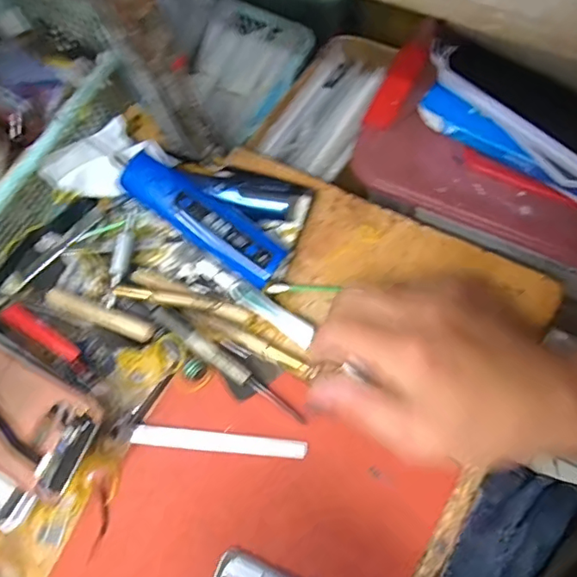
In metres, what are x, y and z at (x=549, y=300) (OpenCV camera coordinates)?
(0.180, 0.009, 0.374)

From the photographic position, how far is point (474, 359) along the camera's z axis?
0.848ft

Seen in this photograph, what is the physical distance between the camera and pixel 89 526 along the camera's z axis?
1.195 ft

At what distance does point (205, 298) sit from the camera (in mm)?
398

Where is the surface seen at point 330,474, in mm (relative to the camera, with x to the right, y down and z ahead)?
(27, 122, 354)

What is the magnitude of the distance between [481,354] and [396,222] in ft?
0.563

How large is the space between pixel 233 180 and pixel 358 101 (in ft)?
0.633

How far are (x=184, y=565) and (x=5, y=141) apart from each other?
347 millimetres

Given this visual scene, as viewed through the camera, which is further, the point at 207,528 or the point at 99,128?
the point at 99,128

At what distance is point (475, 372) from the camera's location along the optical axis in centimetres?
25.5

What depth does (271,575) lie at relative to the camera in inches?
13.22

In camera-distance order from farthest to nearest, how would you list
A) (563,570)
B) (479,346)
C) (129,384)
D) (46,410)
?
(563,570), (129,384), (46,410), (479,346)

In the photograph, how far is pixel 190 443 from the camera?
1.203ft

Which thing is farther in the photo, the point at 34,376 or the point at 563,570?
the point at 563,570

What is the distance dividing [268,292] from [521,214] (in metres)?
0.215

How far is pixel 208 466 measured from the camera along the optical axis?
361 millimetres

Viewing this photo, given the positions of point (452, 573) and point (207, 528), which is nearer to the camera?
point (207, 528)

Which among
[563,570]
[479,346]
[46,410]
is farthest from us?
[563,570]

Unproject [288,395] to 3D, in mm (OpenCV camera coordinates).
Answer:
(0, 73, 371)

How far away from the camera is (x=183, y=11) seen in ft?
1.931

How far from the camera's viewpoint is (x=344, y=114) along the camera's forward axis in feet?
1.766

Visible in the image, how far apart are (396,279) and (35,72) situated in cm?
33.7

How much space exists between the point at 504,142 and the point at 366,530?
300 mm
